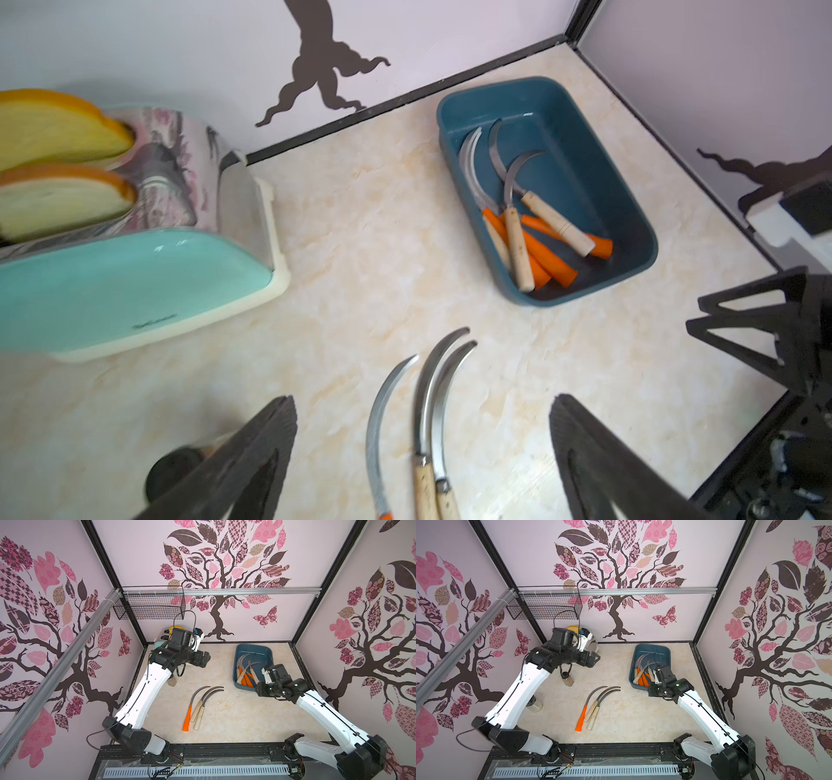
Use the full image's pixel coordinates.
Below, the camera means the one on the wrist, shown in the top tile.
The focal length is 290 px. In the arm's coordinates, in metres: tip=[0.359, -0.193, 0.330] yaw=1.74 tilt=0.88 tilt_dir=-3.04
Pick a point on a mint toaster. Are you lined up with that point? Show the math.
Mint toaster: pixel (134, 279)
Where the gripper would land if it went straight down: (400, 390)
Gap right in the image: about -0.231 m
Gap up in the image: about 0.085 m
Image right, in the arm's axes = (cos(yaw), sin(yaw)) = (cos(1.74), sin(1.74)) = (-0.168, 0.986)
Image up, in the arm's axes = (-sin(yaw), cos(yaw)) = (-0.986, -0.168)
Move = gap right * image right + gap up * image up = -0.231 * (-0.168, 0.986) + 0.085 * (-0.986, -0.168) = (-0.045, -0.242) m
Target = tip + move = (0.359, -0.193) + (-0.045, -0.242) = (0.314, -0.435) m
Distance to move = sqrt((-0.045)^2 + (-0.242)^2) = 0.246 m
Lined up (within 0.02 m)? 0.246 >= 0.02, so no
